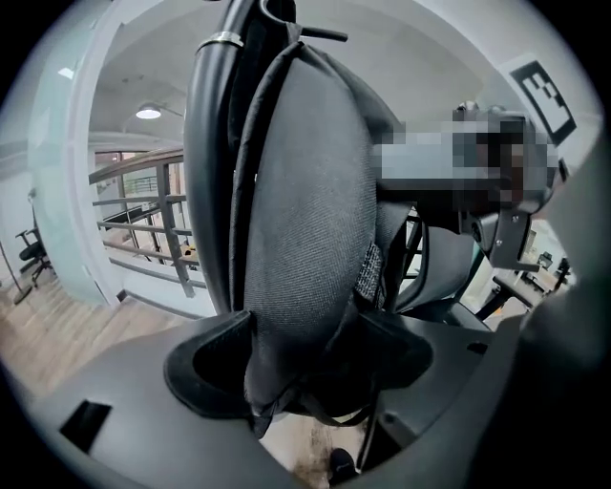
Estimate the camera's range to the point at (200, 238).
12.9 cm
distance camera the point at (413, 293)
38.7 cm
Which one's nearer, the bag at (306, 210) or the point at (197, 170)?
the bag at (306, 210)
